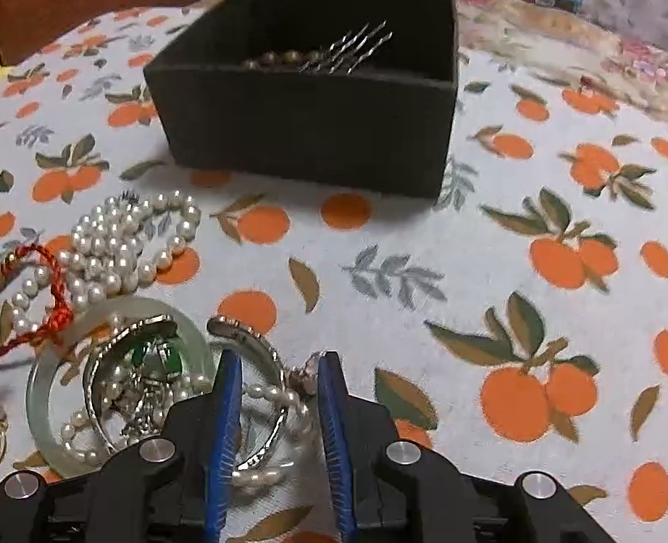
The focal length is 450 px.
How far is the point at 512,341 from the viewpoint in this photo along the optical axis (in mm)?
147

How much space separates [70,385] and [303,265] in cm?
9.9

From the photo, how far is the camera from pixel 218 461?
0.260 ft

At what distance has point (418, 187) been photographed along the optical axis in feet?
0.603

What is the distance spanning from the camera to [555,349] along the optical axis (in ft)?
0.474

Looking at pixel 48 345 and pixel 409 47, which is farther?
pixel 409 47

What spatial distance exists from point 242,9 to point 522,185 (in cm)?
18.6

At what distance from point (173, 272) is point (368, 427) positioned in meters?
0.108

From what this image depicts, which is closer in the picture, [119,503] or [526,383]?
[119,503]

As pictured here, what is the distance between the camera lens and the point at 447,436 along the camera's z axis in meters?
0.129

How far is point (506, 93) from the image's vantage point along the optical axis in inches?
9.52

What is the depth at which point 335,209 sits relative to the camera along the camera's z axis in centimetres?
18.6

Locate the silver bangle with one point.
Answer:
(264, 348)

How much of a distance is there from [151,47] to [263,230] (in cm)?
23.4

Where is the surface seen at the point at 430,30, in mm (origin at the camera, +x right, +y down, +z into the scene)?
(59, -137, 227)

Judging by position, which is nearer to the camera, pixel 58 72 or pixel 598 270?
pixel 598 270

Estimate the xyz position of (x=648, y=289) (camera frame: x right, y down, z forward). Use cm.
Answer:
(13.6, 0.9, 15.7)

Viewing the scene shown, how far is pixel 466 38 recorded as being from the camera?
929mm
